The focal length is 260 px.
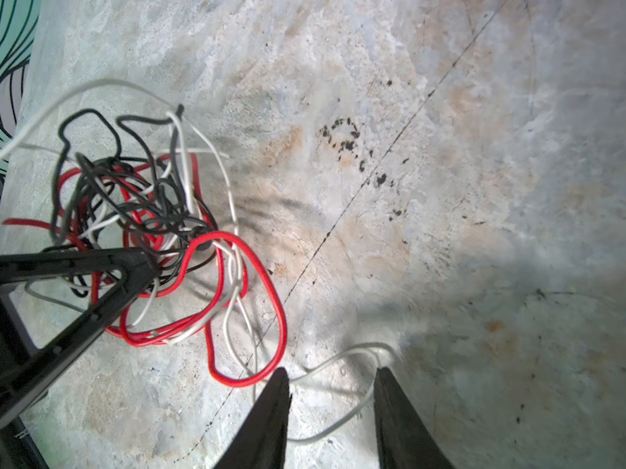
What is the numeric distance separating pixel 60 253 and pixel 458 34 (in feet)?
0.620

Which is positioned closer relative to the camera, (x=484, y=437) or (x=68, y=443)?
(x=484, y=437)

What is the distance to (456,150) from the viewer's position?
97 mm

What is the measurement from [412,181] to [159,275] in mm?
133

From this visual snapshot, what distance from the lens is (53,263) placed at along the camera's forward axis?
123 millimetres

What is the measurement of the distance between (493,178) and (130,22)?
306mm

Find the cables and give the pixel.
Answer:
[137, 212]

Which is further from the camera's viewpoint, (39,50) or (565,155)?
(39,50)

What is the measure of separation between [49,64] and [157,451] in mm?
404

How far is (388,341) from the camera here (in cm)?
10.5

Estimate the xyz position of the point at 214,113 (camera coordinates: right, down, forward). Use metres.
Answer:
(-0.062, -0.072, 0.170)

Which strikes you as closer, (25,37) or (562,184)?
(562,184)

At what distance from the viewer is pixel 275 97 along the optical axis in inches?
5.73

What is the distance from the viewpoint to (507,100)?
90 millimetres

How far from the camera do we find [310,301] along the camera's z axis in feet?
0.408

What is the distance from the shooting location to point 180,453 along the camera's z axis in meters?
0.161

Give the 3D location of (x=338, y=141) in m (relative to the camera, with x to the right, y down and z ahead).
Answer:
(0.013, -0.041, 0.124)

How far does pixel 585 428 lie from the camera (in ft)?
0.242
